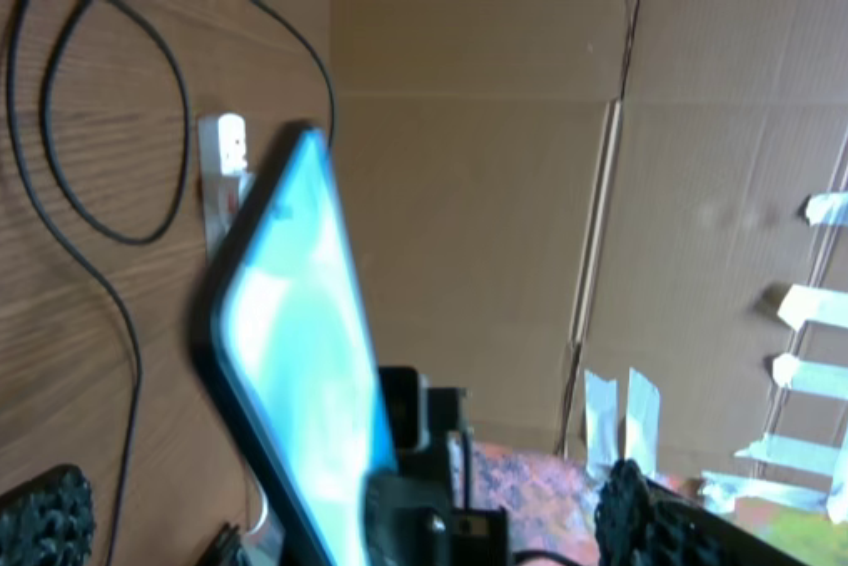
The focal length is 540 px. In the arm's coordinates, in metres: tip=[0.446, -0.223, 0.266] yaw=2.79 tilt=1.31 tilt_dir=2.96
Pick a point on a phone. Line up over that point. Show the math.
Phone: at (279, 336)
Going straight down, the gripper lands: left of the image
Offset right in the image ~ 0.022 m
Offset up in the image ~ 0.019 m
Image right, in the arm's axes = (cos(yaw), sin(yaw)) = (cos(2.79), sin(2.79)) = (-0.939, 0.344)
Image up, in the arm's axes = (-sin(yaw), cos(yaw)) = (-0.344, -0.939)
Move = offset right * image right + offset up * image up = 0.022 * (-0.939, 0.344) + 0.019 * (-0.344, -0.939) = (-0.027, -0.010) m
New position = tip + move = (0.446, -0.223) + (-0.027, -0.010) = (0.419, -0.233) m
Distance to move = sqrt((-0.027)**2 + (-0.010)**2) = 0.029 m
Lined up to begin with (within 0.02 m)? 0.029 >= 0.02, so no
